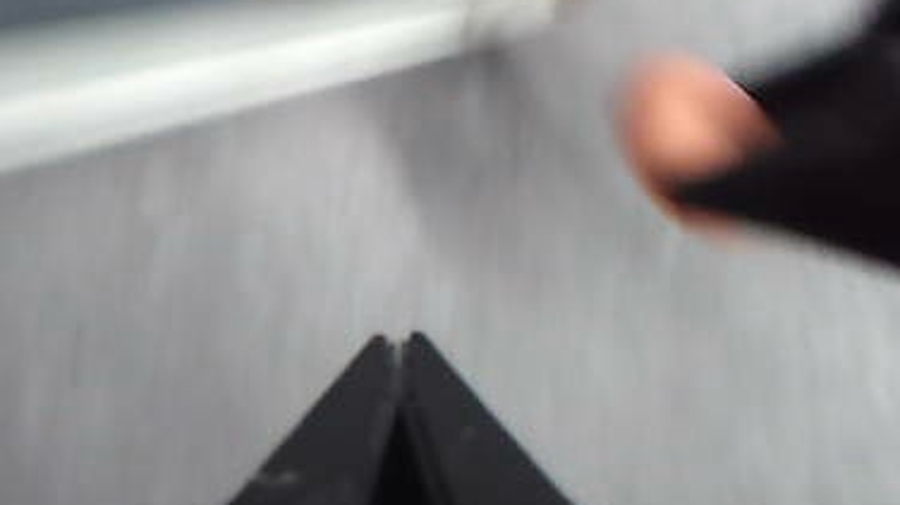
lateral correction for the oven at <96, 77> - left
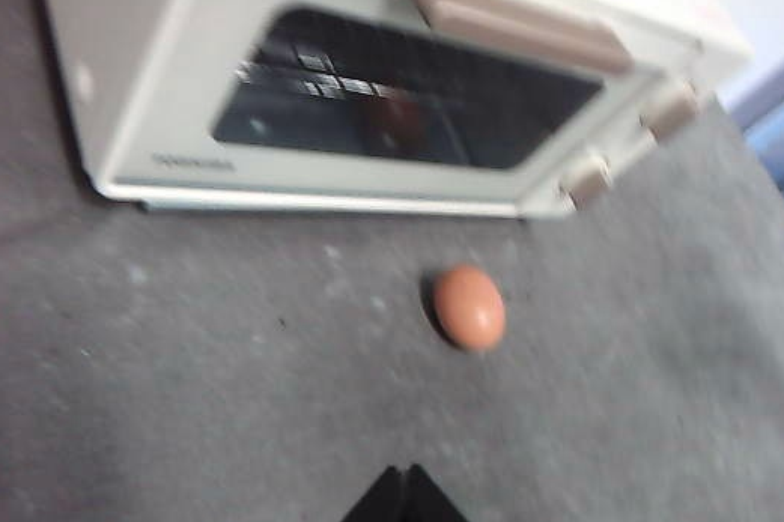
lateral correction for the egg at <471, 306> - right
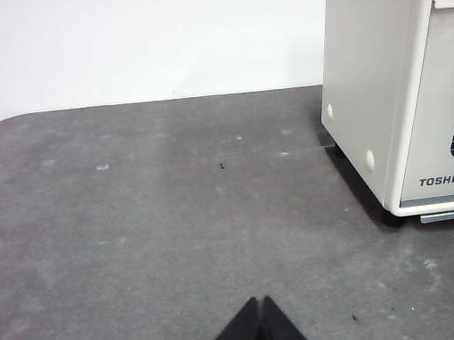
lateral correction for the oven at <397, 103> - right
